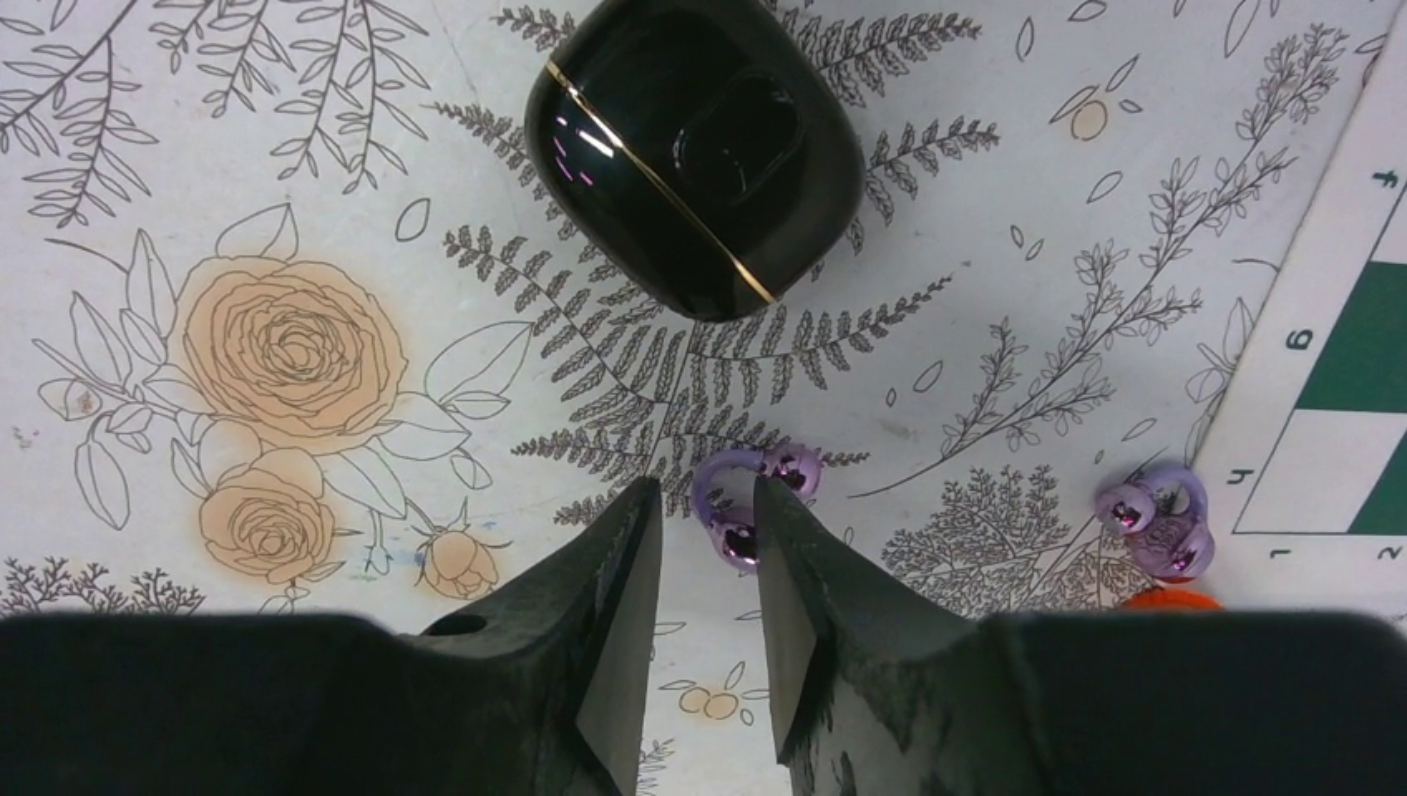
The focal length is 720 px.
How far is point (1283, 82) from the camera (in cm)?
14.1
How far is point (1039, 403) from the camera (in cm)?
16.6
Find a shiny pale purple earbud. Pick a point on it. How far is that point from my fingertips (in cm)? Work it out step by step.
Where the fingertips would meet: pixel (706, 494), depth ≈ 14.9 cm
Shiny pale purple earbud: pixel (1170, 539), depth ≈ 17.9 cm
Forward = object depth - fingertip depth = 17.9 - 14.9 = 3.0 cm
Right of the fingertips ≈ 11.7 cm
Down from the fingertips ≈ 1.5 cm
Total distance = √(forward² + right² + down²) = √(3.0² + 11.7² + 1.5²) = 12.2 cm
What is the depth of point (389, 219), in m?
0.13
